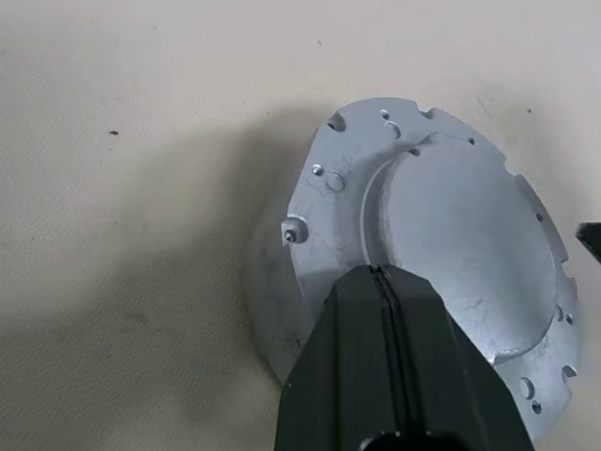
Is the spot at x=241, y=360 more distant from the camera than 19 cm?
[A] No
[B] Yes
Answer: [A]
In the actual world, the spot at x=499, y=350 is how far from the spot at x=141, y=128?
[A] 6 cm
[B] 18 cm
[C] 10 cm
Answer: [C]
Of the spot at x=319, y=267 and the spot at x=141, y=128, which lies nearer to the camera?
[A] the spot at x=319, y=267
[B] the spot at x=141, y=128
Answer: [A]
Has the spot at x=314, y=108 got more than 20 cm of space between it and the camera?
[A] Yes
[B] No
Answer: [B]
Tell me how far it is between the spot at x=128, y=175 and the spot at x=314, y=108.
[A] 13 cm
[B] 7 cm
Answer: [B]
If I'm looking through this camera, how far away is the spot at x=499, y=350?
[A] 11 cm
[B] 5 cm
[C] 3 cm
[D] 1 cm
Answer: [A]
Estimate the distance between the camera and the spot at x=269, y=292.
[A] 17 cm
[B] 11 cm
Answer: [B]
